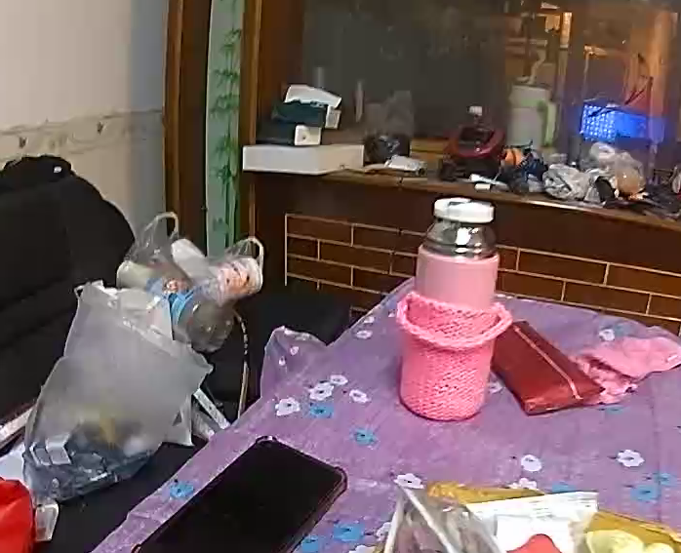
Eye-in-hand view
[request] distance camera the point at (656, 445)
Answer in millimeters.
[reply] 462 millimeters
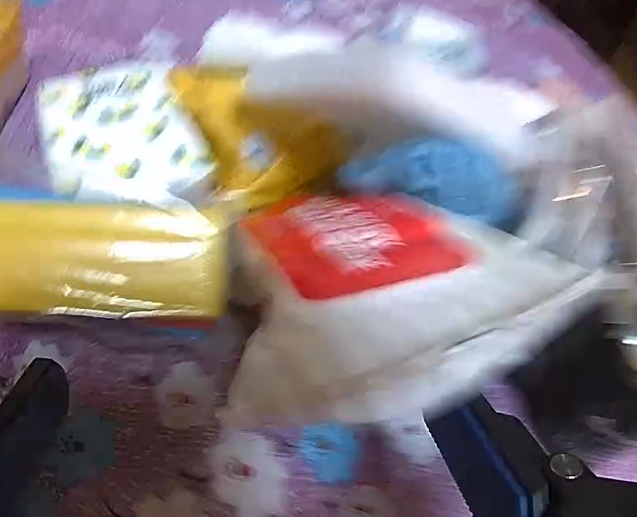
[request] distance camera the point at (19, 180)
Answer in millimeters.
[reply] 150 millimeters
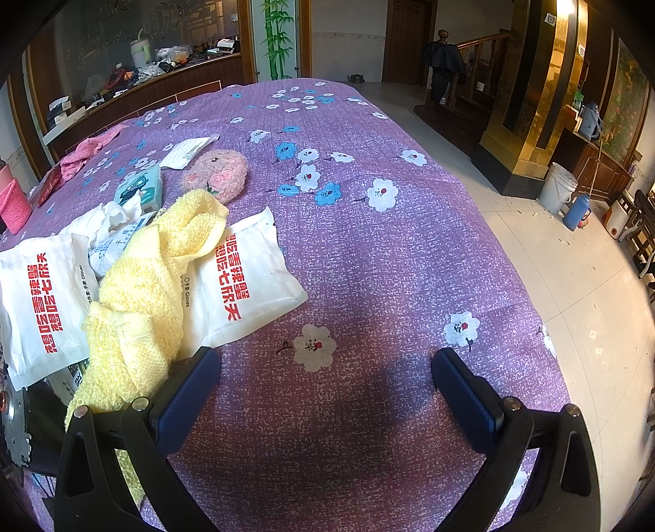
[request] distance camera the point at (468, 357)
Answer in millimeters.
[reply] 102 millimeters
